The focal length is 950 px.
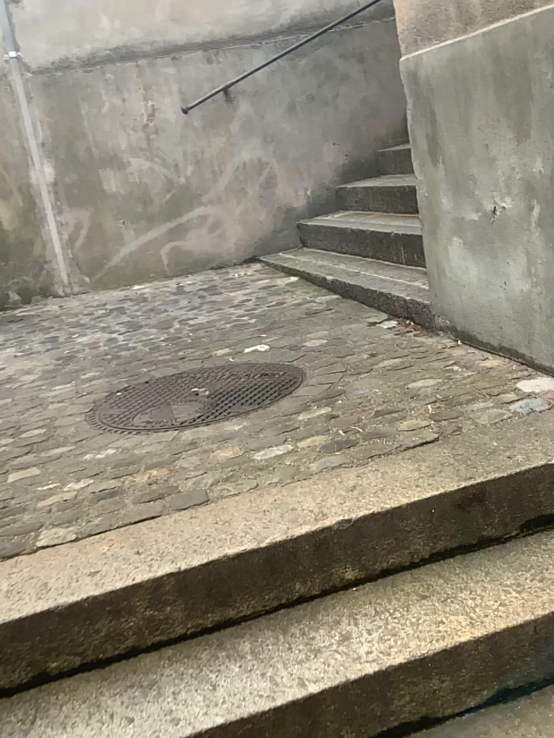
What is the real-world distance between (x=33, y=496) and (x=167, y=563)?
25.5 inches

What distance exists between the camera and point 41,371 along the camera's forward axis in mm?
3940

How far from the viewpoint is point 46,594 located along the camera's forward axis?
1951 millimetres

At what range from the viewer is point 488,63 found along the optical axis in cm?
267

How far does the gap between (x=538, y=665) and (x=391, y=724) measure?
0.32 metres

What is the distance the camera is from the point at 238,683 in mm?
1793

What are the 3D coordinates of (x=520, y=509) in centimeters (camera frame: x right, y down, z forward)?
(55, 32, 216)

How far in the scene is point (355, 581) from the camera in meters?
2.08

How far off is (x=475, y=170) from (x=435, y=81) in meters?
0.34

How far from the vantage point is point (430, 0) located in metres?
2.86

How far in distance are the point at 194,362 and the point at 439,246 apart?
1029 mm

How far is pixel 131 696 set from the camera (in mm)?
1811

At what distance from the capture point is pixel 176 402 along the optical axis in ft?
10.2

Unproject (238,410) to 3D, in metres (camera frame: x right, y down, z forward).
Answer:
(-0.12, 0.13, 2.91)

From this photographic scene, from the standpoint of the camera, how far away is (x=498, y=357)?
9.89ft

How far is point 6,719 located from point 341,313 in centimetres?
248

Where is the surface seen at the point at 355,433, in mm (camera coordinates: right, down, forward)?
(208, 172, 2542)
